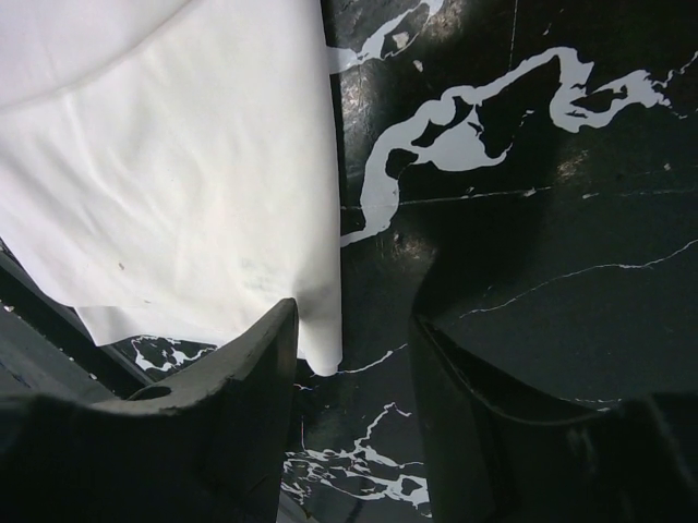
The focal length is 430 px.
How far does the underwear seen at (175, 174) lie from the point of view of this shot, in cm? 14.4 centimetres
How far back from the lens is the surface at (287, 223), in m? 0.141 metres
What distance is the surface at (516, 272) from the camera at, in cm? 12.9 centimetres
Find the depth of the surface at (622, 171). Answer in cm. 10.4 centimetres
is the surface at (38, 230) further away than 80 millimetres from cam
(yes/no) yes
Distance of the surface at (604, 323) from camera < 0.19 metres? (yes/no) yes
